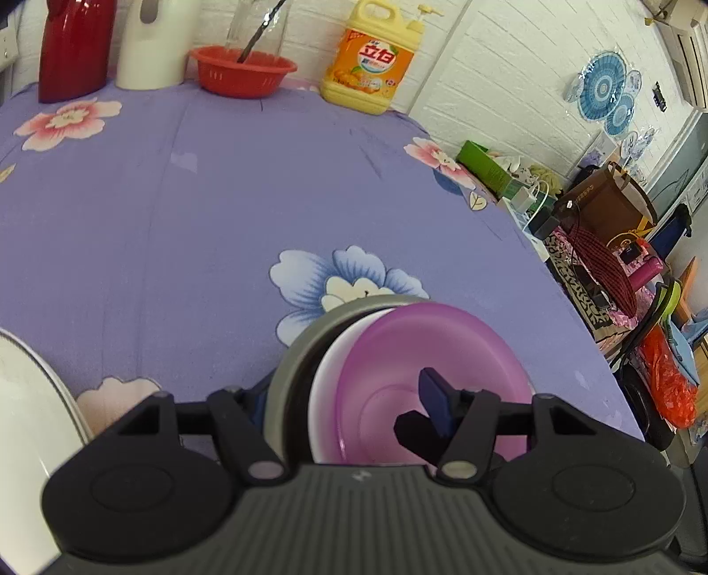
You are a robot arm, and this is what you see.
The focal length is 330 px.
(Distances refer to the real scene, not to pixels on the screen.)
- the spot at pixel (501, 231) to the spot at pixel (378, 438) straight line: 14.8 inches
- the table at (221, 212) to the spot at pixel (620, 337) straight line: 39.5 inches
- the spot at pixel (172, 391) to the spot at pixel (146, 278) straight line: 3.1 inches
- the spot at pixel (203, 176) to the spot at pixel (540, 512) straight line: 12.6 inches
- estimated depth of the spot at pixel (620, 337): 29.0 inches
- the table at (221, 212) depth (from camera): 9.6 inches
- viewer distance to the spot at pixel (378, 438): 5.6 inches
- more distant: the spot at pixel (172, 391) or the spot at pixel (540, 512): The spot at pixel (172, 391)
